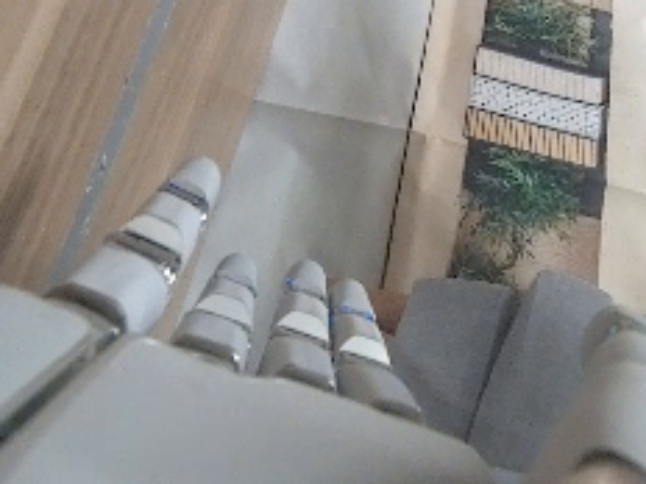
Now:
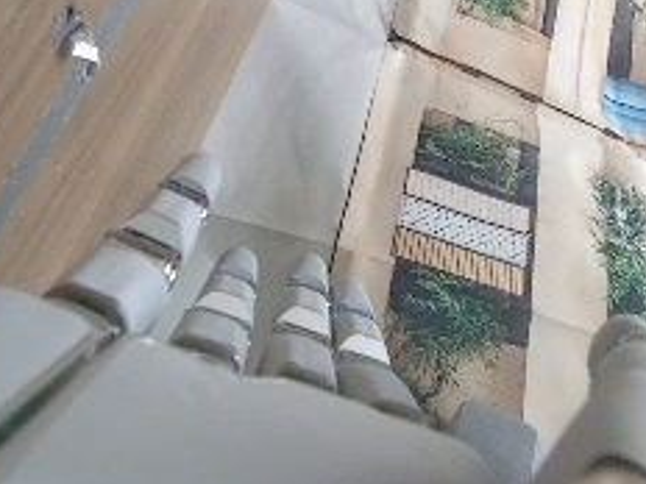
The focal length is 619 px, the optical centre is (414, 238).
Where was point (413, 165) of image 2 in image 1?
[481, 43]
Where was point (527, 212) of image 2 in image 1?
[600, 83]
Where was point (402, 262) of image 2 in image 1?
[474, 143]
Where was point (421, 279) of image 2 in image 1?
[493, 158]
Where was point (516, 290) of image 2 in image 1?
[590, 163]
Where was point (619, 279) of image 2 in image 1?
out of view
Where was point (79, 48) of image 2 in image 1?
out of view
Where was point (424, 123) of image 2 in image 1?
out of view
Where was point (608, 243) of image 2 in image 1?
out of view
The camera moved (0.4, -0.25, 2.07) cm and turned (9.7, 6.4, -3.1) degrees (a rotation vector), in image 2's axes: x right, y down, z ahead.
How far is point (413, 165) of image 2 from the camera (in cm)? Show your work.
Same point in image 1: (481, 43)
Lens distortion: small, but non-square pixels can throw off triangulation
Depth ≈ 58.1 cm
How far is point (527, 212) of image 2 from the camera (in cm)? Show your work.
Same point in image 1: (600, 83)
Lens distortion: small, but non-square pixels can throw off triangulation
Depth ≈ 59.9 cm
